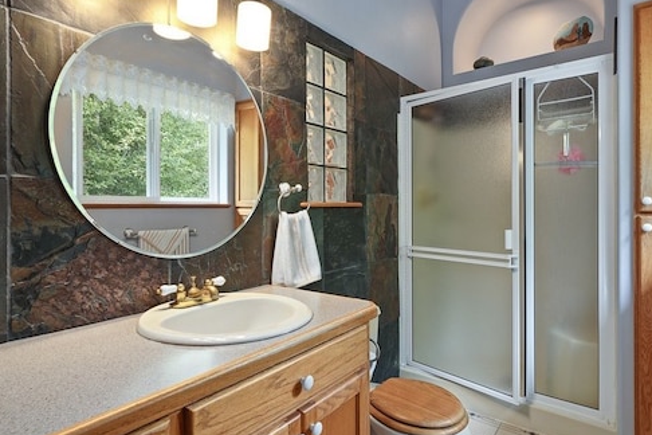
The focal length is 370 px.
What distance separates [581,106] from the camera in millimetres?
1755

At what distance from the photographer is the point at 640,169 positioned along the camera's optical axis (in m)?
1.52

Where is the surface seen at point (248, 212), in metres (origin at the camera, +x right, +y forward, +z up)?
(-0.29, 1.42, 0.02)

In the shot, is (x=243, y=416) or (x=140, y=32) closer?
(x=243, y=416)

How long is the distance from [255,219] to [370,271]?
0.86 metres

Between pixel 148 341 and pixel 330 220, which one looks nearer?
pixel 148 341

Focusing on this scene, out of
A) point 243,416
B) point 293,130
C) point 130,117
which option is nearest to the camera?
point 243,416

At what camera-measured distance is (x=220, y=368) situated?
715mm

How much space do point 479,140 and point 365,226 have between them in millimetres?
779

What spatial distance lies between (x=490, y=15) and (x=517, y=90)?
145 cm

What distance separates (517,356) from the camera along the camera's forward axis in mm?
1913

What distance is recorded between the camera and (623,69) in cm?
157

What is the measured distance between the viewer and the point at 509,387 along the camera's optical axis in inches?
76.8

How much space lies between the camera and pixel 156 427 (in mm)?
632

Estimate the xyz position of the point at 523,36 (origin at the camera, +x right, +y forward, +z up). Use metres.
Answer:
(1.54, 2.85, 1.40)

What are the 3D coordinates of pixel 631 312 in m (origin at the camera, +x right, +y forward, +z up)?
(1.31, 1.58, -0.40)

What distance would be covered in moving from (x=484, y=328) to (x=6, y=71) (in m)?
2.21

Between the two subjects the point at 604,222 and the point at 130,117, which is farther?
the point at 604,222

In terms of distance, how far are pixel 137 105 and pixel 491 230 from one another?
1.73 metres

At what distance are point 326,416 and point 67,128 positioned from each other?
1005mm

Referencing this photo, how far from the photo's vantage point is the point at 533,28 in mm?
2809

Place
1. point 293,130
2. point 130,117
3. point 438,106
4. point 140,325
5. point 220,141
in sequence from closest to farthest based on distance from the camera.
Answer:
point 140,325
point 130,117
point 220,141
point 293,130
point 438,106

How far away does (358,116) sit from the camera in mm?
1963
